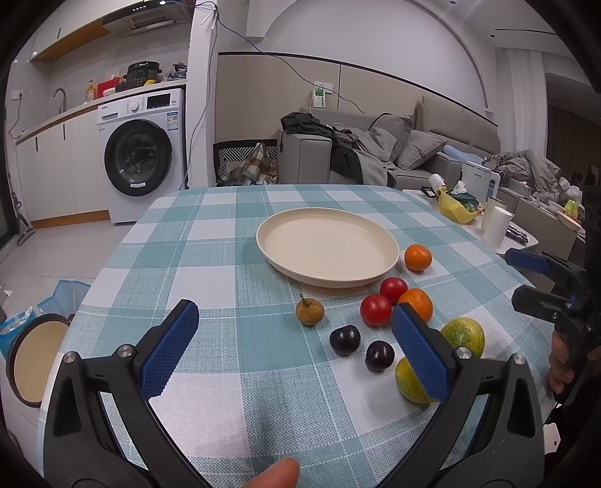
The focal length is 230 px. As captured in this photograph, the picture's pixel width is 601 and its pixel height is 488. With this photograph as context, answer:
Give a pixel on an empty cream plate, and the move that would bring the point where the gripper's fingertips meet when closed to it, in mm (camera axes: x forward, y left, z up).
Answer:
(327, 246), offset (203, -49, 20)

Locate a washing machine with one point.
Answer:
[143, 150]

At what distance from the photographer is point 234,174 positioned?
5.830 feet

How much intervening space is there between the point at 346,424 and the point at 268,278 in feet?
0.603

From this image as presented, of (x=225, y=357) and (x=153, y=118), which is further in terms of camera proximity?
(x=153, y=118)

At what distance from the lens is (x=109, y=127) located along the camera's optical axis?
37.38 inches

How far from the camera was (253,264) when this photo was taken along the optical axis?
29.2cm

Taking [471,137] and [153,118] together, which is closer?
[153,118]

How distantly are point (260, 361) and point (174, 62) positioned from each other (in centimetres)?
210.5

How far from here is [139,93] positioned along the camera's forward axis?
958 millimetres

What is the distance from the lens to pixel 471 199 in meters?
0.715

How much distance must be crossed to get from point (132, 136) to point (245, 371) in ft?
5.087

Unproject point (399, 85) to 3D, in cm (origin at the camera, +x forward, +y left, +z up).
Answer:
(176.2, -104.8, 150.3)

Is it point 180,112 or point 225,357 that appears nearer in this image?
point 225,357

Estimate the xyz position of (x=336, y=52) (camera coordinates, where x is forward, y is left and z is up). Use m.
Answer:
(1.541, -0.381, 1.625)

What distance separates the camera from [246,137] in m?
1.764

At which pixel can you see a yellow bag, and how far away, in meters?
[456,210], 0.678 meters

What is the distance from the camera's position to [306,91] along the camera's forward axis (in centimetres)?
167.0

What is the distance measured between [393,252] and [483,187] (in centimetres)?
89.5

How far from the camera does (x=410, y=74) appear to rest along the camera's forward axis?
173.4 cm

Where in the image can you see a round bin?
[34,360]
